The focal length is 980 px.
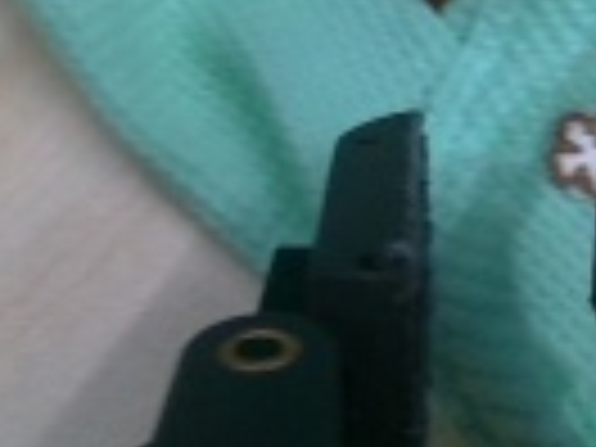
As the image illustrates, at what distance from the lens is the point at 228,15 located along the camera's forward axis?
0.412ft

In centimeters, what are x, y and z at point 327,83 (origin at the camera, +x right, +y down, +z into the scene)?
(0.4, -1.7, 11.6)

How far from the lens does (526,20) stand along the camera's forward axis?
112mm

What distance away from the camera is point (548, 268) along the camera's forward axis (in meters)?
0.110

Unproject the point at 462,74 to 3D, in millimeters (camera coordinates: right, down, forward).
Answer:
(19, -18, 113)

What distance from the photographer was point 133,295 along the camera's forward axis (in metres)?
0.133

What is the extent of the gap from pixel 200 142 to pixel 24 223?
3.1 cm

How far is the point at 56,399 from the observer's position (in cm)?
13.0

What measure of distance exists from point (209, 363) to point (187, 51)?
63 mm

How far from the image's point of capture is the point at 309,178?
10.9 cm

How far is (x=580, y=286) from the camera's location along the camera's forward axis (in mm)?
109

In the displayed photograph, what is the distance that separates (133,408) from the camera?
129mm

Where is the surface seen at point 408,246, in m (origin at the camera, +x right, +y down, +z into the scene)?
(0.009, 0.002, 0.078)

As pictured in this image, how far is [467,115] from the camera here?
0.110 metres

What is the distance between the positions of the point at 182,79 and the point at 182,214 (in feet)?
0.055
